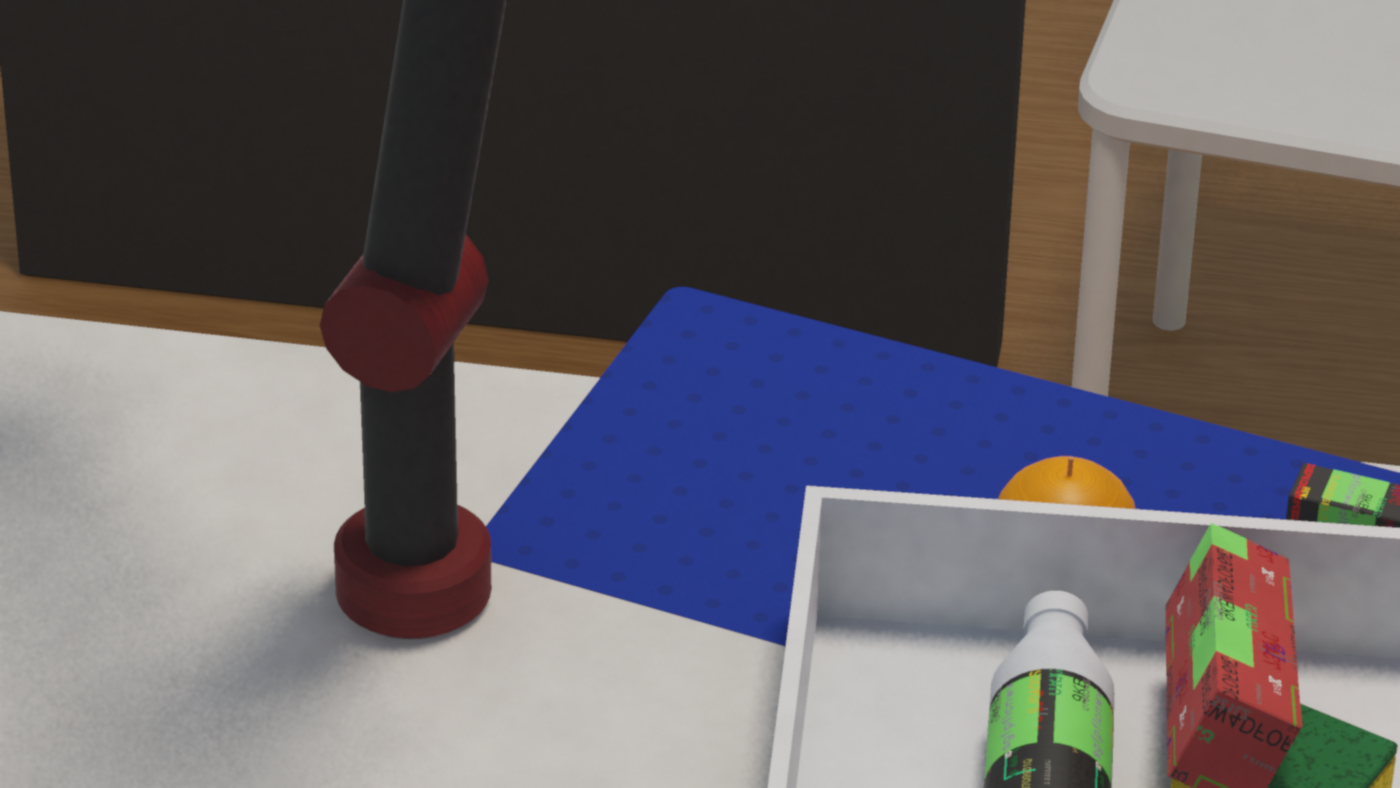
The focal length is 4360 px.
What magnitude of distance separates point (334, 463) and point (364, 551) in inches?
4.81

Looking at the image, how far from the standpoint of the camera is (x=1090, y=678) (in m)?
1.97

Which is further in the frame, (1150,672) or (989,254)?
(989,254)

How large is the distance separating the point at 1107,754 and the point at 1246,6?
1.42 meters

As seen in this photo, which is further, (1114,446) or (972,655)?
(1114,446)

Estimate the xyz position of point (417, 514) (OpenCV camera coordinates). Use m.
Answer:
(-0.133, 0.057, 2.045)

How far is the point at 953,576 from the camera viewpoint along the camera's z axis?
2.06m

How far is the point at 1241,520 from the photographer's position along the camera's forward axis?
2035 mm

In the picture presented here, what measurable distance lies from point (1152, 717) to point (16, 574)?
1.809ft

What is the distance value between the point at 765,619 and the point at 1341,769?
29.9 centimetres

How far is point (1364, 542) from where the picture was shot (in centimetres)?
202.9

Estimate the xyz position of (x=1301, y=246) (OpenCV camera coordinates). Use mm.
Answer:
(530, -130, 3837)

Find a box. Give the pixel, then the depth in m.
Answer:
[1231,665], 1.881 m

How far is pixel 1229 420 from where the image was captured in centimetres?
362.8

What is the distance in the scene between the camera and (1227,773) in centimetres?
186.7

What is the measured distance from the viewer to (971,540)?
205.1 cm

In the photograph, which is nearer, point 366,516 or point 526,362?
point 366,516

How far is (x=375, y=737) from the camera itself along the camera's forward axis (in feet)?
6.62
